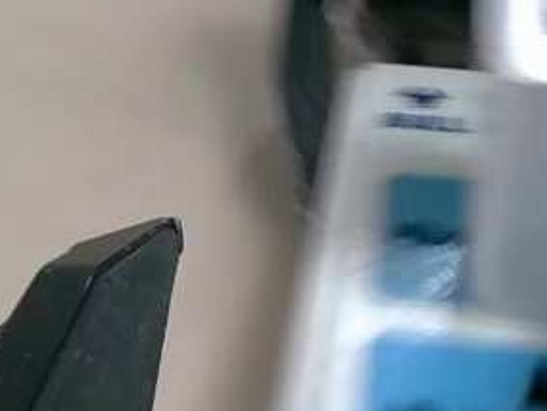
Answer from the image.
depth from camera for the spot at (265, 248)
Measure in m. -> 0.181
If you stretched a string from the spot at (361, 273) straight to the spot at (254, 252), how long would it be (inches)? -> 2.1
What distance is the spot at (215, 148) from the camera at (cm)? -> 21.0
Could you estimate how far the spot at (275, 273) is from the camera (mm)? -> 175
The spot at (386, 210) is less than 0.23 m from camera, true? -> yes
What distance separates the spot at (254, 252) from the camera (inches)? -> 7.1
